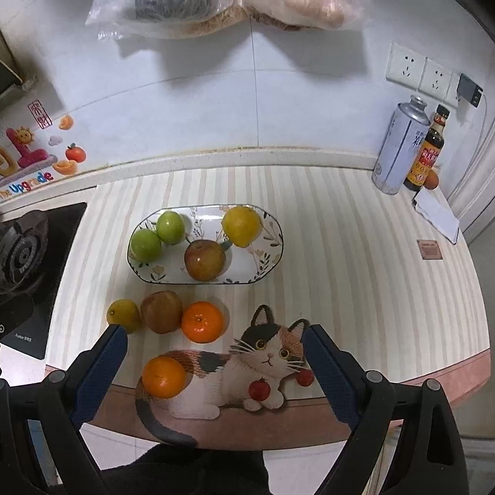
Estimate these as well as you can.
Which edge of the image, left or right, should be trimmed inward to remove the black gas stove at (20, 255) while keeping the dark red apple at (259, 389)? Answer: left
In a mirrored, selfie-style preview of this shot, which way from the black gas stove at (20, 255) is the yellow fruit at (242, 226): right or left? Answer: left
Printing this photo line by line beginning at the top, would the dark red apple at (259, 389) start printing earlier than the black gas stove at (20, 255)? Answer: no
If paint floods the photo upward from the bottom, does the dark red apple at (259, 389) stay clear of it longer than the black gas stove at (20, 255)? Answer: no
